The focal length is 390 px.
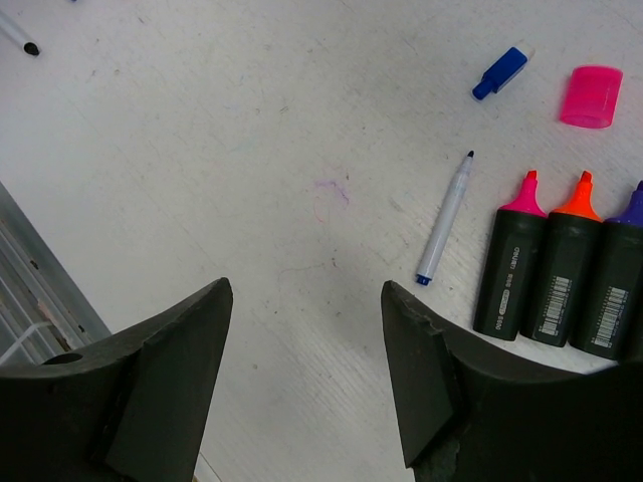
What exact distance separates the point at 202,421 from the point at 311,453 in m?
0.15

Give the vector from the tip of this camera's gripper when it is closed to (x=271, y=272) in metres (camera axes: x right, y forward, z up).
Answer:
(-0.027, 0.116, -0.001)

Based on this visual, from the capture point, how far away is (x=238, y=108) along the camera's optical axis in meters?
0.28

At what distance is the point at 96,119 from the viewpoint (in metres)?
0.30

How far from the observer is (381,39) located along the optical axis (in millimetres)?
263

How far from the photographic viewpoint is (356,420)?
0.806ft

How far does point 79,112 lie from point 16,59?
8.3 centimetres

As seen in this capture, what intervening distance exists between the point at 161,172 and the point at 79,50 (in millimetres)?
131

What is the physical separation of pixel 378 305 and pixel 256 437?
0.389 feet

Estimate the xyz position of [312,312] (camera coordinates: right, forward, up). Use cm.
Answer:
(-0.6, 25.7, -4.3)

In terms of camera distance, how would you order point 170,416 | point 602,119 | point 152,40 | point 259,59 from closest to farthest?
1. point 170,416
2. point 602,119
3. point 259,59
4. point 152,40

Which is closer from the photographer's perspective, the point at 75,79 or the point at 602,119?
the point at 602,119

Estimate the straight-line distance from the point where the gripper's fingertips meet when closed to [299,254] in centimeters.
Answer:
11.4

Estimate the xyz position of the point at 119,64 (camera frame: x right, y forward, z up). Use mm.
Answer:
(-159, 305, 143)

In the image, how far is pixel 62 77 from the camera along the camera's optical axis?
316mm

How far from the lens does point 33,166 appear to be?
0.31m

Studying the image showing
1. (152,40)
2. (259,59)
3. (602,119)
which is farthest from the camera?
(152,40)

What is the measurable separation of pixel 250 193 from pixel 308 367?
124 millimetres

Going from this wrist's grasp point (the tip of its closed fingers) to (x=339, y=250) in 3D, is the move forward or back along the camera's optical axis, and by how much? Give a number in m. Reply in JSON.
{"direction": "forward", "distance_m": 0.108}

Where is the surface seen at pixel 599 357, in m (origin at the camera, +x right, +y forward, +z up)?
(0.158, 0.221, -0.063)

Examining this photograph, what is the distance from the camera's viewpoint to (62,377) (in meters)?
0.06

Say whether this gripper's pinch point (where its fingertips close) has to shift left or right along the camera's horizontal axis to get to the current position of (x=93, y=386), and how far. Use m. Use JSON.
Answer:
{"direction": "left", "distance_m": 0.030}

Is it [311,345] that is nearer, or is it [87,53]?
[311,345]

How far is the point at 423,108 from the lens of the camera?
25.4 cm

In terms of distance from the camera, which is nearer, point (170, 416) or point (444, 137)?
point (170, 416)

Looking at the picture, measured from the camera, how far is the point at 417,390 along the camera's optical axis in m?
0.10

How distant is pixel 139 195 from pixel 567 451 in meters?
0.30
